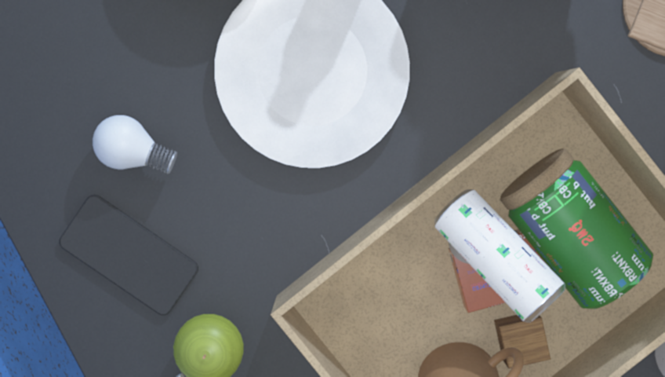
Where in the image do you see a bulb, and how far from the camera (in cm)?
(129, 145), 117.5 cm

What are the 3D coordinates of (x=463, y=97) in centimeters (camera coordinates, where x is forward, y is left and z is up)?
(122.3, -13.9, 9.6)

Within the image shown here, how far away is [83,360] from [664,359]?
0.615m

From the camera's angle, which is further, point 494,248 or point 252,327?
point 252,327

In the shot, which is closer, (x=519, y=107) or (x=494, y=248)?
(x=494, y=248)

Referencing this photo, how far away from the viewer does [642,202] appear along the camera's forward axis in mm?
1226

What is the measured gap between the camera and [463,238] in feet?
3.609

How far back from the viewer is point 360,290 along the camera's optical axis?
4.043 ft

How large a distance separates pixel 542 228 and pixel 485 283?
0.345 ft

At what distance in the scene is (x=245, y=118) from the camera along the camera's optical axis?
3.969 feet

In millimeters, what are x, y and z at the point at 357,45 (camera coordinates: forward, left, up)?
(1215, -27, 151)

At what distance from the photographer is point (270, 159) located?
122.7cm

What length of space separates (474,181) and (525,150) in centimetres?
6.3

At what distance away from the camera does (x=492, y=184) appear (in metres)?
1.225

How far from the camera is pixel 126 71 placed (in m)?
1.222

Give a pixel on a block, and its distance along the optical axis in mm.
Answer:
(523, 338), 1190 mm

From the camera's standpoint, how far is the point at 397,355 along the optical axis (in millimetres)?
1237

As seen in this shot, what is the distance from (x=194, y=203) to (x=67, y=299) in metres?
0.172
